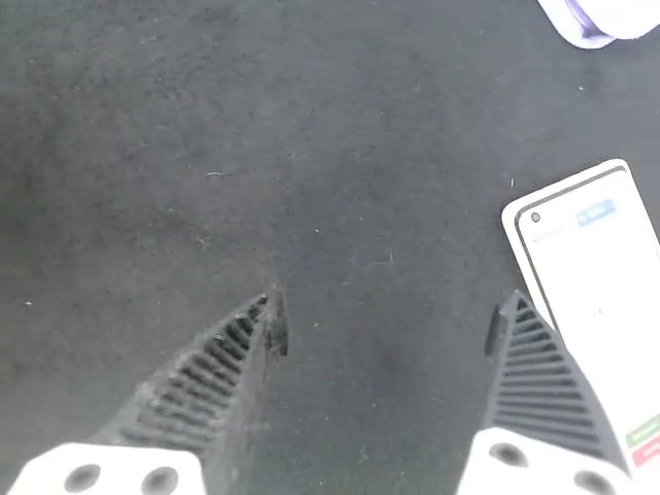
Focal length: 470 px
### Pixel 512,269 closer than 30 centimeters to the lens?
Yes

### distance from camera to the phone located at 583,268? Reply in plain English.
Close to 21.7 centimeters.

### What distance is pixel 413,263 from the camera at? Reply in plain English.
Roughly 20.7 centimeters.

